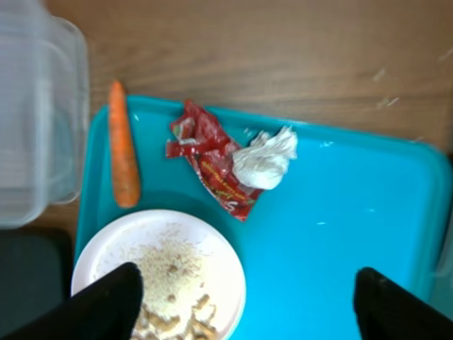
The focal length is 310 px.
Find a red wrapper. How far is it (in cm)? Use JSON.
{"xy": [205, 144], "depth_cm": 32.2}
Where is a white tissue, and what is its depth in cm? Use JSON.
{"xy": [261, 161], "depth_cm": 32.2}
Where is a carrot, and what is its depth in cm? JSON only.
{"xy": [125, 171], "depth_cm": 31.3}
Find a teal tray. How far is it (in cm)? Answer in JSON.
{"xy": [352, 213], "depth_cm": 37.2}
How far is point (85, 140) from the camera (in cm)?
32.6
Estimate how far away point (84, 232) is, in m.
0.332
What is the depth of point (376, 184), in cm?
37.2
